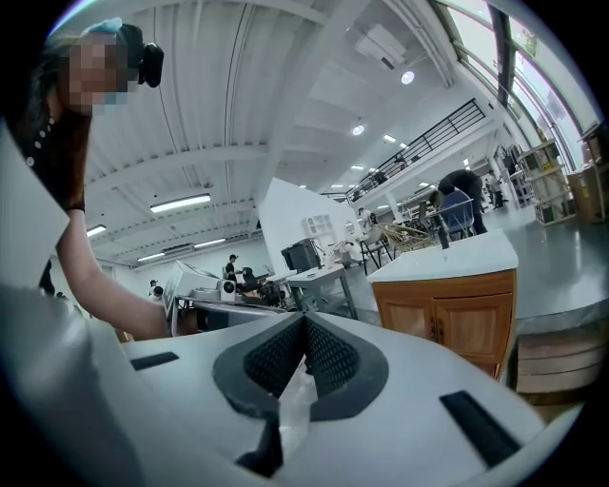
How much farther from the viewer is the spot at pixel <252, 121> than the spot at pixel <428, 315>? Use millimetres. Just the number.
1146
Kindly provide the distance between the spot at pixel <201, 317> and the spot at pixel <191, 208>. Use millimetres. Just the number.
4009
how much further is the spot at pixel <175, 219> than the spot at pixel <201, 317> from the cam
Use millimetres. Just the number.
2737
